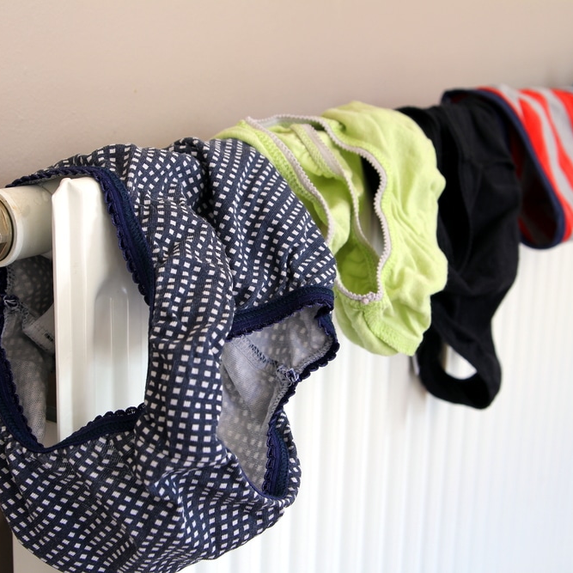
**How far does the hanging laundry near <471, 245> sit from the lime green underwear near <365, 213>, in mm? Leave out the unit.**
90

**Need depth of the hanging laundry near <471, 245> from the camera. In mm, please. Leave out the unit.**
698

